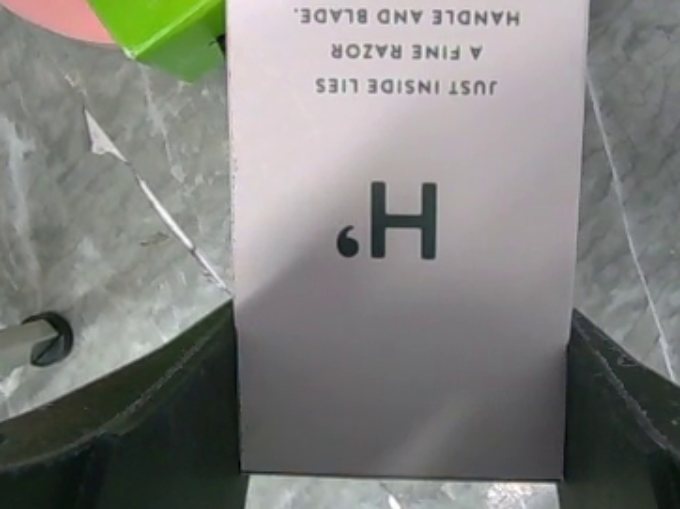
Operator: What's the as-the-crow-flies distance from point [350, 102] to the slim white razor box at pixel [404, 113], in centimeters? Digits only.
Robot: 0.9
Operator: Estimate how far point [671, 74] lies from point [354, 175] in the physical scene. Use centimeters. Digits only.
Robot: 22.9
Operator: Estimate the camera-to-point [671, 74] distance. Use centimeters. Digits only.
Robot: 29.1
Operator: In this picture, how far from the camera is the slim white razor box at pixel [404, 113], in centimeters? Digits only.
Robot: 11.5
